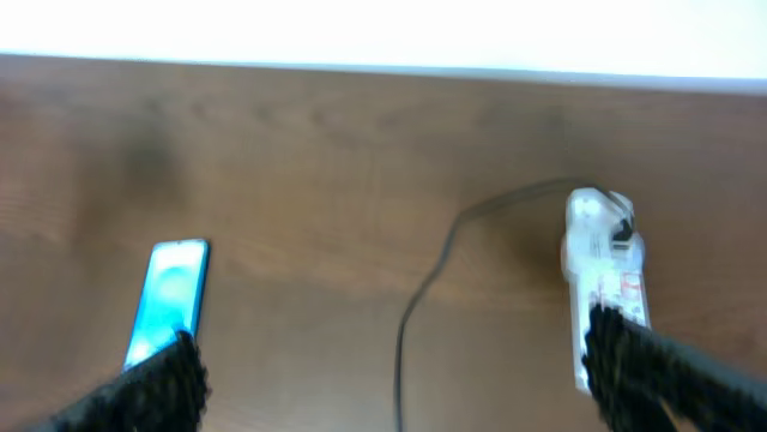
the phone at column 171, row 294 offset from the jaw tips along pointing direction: 0.308 m.
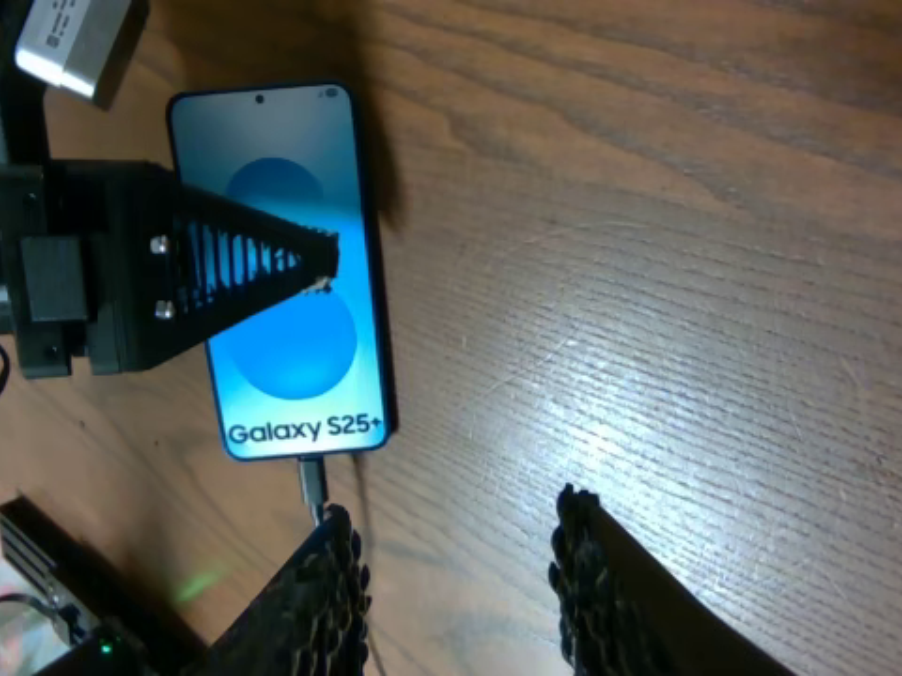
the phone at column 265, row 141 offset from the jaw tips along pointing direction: 0.176 m.
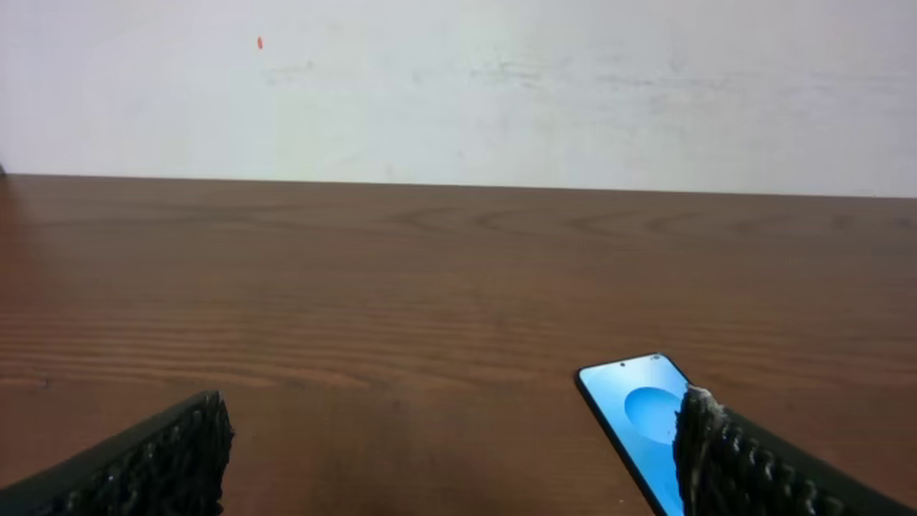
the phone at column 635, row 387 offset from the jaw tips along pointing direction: 0.171 m.
